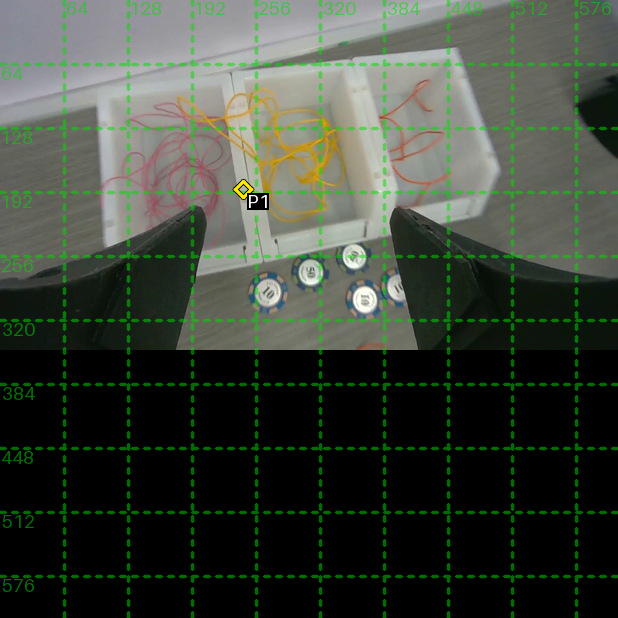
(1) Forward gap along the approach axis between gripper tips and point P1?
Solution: 8.7 centimetres
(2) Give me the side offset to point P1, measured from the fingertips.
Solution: 5.4 centimetres left
